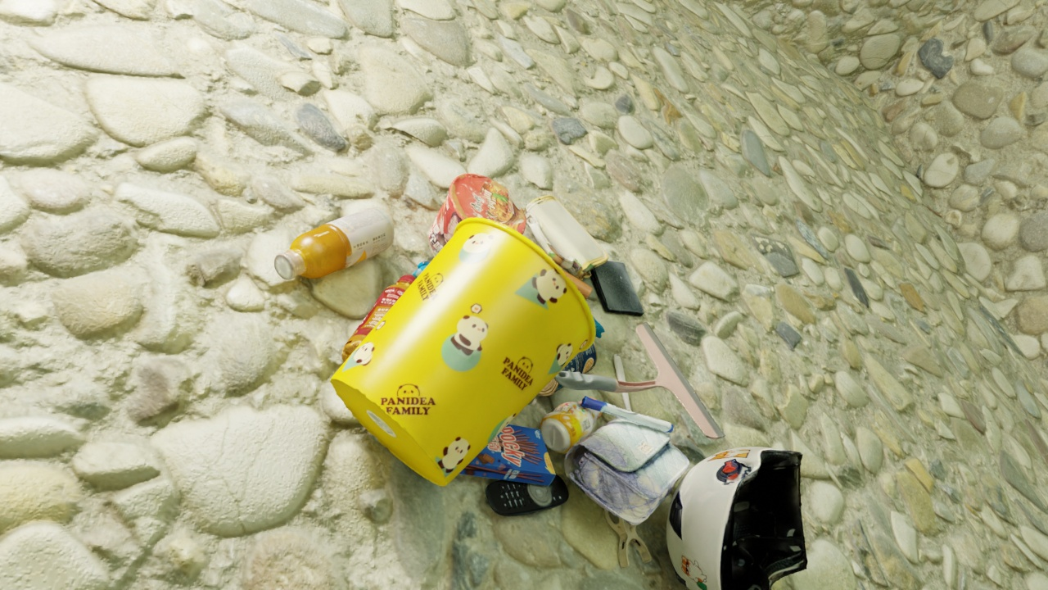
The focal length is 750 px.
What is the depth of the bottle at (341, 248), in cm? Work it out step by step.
Edge pixels: (276, 270), (392, 221)
Actual size: about 17.7 cm
Size in the image = sqrt((392 - 276)^2 + (270 - 221)^2) = 126 px
Depth = focal length * actual size / size in the image = 750 * 17.7 / 126 = 105.4 cm
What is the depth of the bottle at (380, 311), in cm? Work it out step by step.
Edge pixels: (411, 275), (341, 358)
Actual size: about 14.9 cm
Size in the image = sqrt((411 - 341)^2 + (358 - 275)^2) = 109 px
Depth = focal length * actual size / size in the image = 750 * 14.9 / 109 = 102.5 cm
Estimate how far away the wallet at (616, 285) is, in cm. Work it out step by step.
Edge pixels: (608, 260), (631, 315)
Actual size: about 11.1 cm
Size in the image = sqrt((631 - 608)^2 + (315 - 260)^2) = 60 px
Depth = focal length * actual size / size in the image = 750 * 11.1 / 60 = 138.8 cm
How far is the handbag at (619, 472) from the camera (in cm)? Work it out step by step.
Edge pixels: (583, 438), (660, 503)
Actual size: about 14.4 cm
Size in the image = sqrt((660 - 583)^2 + (503 - 438)^2) = 101 px
Depth = focal length * actual size / size in the image = 750 * 14.4 / 101 = 106.9 cm
